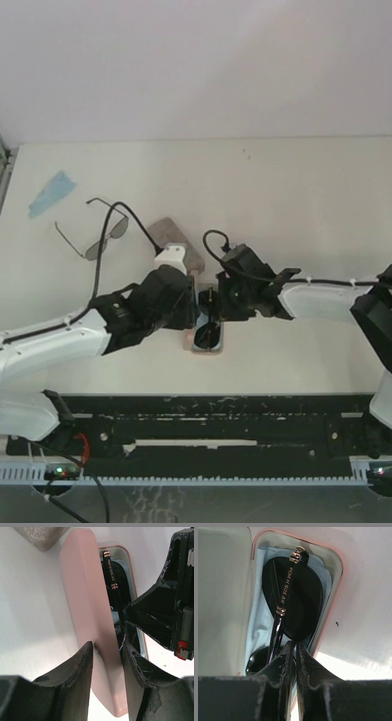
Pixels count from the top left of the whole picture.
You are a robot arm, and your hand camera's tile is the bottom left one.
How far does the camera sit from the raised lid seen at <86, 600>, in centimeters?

Roughly 13.9 cm from the viewpoint.

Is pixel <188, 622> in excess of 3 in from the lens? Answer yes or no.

yes

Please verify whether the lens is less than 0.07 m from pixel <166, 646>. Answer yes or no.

no

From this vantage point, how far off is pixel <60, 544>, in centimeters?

Somewhere near 20.3 cm.

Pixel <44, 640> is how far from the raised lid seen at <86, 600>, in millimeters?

It's about 96 mm.

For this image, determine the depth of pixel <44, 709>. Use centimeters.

Close to 4.9 cm.

